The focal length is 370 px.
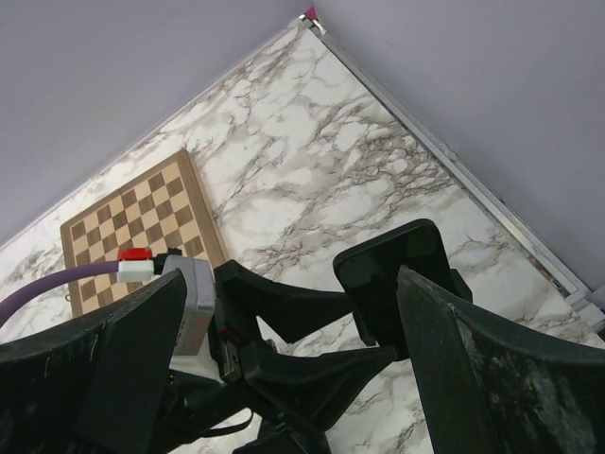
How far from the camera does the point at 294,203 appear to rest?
0.581 meters

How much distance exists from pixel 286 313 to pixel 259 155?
39.1 cm

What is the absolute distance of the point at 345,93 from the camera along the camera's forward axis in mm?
619

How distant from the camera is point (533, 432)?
63 millimetres

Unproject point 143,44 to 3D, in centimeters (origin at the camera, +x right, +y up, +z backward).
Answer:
(-27.0, 30.7, -61.3)

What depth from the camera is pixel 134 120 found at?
710 mm

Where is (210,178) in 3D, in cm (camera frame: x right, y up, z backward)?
(-16.6, 8.9, -65.0)

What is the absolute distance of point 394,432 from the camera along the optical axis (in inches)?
17.37

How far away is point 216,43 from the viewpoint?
67.7cm

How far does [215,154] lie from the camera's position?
0.663 metres

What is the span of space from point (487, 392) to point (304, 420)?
19.7cm

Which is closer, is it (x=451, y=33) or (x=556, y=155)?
(x=556, y=155)

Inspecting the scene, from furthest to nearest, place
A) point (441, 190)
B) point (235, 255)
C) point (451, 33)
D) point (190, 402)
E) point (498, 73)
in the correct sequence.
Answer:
point (235, 255)
point (441, 190)
point (451, 33)
point (498, 73)
point (190, 402)

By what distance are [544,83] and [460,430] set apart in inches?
13.42

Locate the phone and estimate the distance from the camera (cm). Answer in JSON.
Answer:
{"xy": [392, 260], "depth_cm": 23.8}

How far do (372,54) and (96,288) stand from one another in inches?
23.68

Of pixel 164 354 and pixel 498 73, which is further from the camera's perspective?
pixel 498 73

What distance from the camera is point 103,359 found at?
0.089 m
